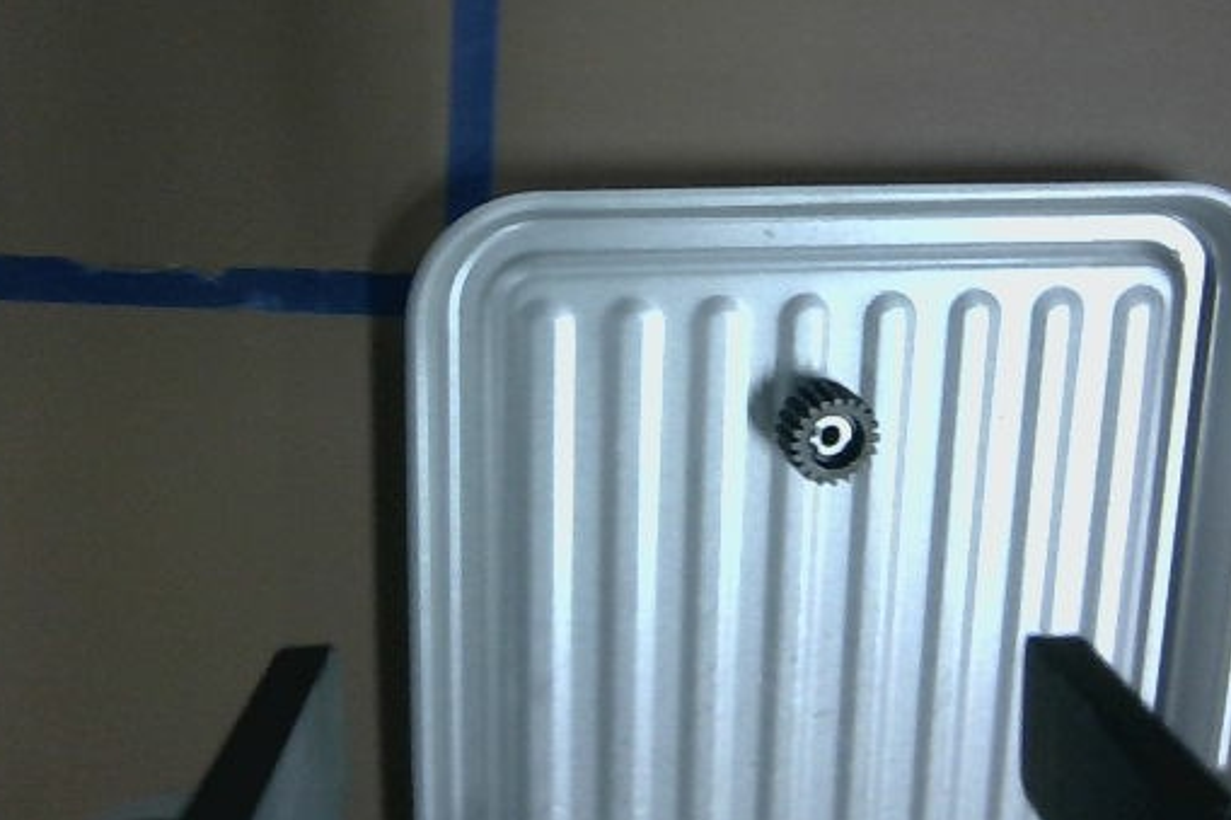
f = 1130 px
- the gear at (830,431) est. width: 2.3 centimetres
